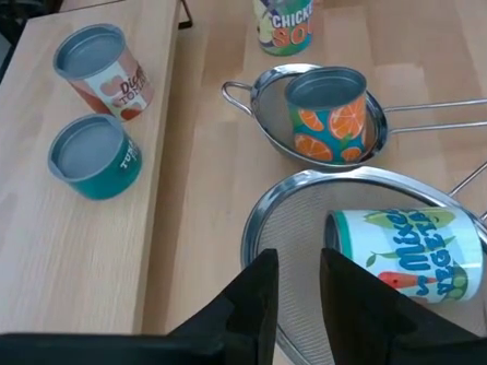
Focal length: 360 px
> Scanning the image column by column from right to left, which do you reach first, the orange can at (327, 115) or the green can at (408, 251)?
the green can
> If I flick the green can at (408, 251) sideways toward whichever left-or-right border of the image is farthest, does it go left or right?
left
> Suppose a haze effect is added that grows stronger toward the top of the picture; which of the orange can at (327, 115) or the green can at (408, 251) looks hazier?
the orange can
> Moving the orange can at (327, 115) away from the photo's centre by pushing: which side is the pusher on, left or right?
left
